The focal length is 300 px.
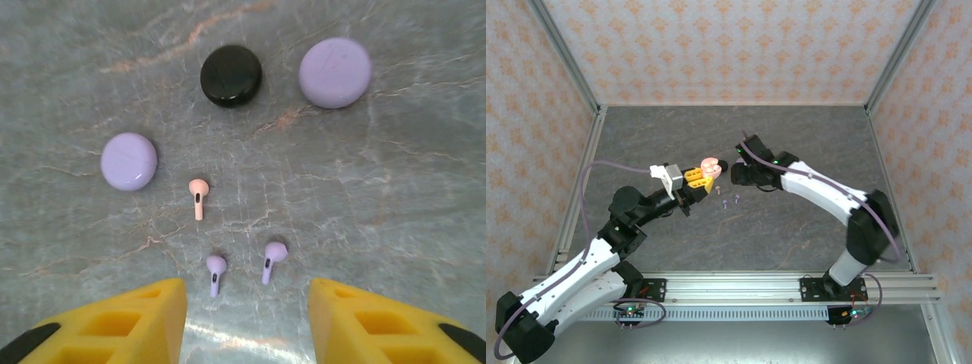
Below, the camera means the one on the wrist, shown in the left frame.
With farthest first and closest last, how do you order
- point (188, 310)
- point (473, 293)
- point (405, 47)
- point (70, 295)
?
point (70, 295) → point (188, 310) → point (405, 47) → point (473, 293)

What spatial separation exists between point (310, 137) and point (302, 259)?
0.300 feet

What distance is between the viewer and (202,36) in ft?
0.839

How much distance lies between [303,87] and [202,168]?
0.102 meters

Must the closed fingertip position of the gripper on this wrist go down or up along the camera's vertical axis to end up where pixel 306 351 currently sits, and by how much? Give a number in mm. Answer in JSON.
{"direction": "down", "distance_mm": 89}

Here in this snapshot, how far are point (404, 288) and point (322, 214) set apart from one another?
73mm

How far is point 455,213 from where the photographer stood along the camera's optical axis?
0.640 feet

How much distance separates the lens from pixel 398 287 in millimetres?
200

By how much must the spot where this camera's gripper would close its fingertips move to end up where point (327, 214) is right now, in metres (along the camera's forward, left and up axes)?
(0.123, -0.059, 0.010)

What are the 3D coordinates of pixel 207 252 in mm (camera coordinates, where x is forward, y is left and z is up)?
(239, 31, -59)

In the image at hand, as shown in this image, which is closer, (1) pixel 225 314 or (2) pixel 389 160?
(2) pixel 389 160

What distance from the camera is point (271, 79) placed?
0.775ft

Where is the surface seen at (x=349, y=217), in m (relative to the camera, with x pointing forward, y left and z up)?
(0.213, -0.074, -0.028)

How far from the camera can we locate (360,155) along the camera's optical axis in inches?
8.41

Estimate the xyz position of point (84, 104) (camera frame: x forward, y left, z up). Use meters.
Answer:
(0.284, 0.156, 0.073)

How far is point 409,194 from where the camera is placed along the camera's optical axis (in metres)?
0.203

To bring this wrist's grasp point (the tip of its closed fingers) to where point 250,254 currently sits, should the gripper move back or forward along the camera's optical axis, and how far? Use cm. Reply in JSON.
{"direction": "forward", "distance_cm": 13.6}

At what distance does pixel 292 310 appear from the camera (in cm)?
21.8

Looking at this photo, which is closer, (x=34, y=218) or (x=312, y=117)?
(x=312, y=117)

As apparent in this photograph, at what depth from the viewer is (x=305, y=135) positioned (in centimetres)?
22.5

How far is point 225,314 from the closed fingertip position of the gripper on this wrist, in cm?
15.5

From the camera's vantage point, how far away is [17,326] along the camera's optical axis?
0.285 meters

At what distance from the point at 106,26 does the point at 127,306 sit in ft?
0.978

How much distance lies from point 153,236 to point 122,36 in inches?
7.45

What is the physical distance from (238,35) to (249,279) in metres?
0.199

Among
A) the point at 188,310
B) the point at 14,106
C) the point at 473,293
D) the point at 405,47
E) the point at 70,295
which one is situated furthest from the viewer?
the point at 14,106

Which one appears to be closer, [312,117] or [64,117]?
[312,117]
